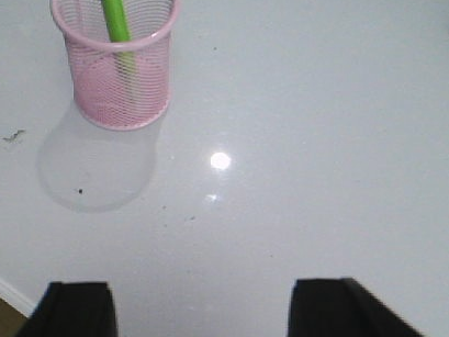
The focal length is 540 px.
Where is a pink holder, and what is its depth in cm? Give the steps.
Location: (121, 78)
Edge pixels: (66, 46), (168, 46)
Apparent size = 168 - 66 = 102 px
Physical size ≈ 7.1 cm
Depth = focal length · physical size / apparent size = 540 · 7.1 / 102 = 37.6 cm
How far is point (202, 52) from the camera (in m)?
0.495
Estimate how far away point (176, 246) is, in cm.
39.7
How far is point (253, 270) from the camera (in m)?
0.391
